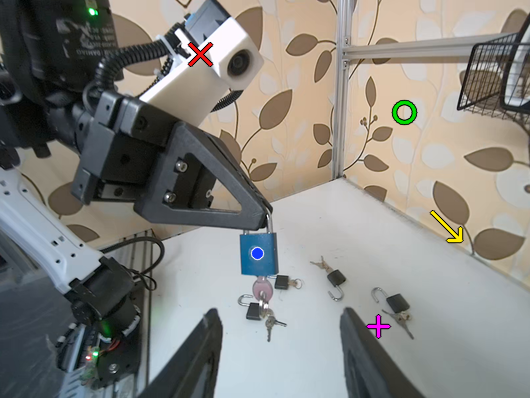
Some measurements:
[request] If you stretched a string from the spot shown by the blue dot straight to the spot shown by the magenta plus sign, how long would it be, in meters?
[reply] about 0.393 m
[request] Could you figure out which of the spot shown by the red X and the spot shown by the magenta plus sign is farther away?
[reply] the spot shown by the magenta plus sign
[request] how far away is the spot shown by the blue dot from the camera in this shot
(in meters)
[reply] about 0.142 m
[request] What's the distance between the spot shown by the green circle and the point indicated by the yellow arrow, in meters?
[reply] about 0.354 m
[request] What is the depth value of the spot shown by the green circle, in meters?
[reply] about 0.595 m
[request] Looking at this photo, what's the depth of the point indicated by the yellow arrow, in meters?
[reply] about 0.547 m
